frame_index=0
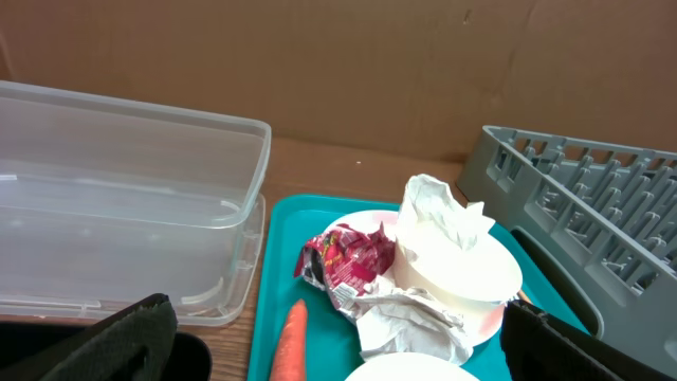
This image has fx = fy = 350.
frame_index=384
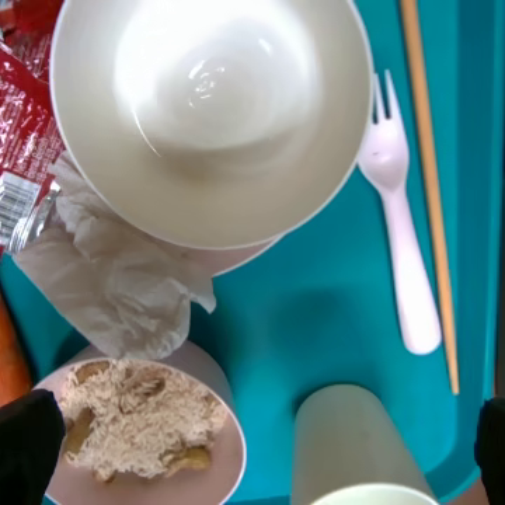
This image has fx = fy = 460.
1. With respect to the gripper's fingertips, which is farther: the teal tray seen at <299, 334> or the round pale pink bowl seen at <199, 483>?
the round pale pink bowl
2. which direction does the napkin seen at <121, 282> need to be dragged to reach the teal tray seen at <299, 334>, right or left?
right
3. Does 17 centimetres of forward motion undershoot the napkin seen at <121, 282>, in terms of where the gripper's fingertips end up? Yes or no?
no
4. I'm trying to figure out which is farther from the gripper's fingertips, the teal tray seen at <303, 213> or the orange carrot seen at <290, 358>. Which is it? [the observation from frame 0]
the teal tray
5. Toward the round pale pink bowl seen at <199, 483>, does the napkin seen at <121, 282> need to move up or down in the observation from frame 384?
down
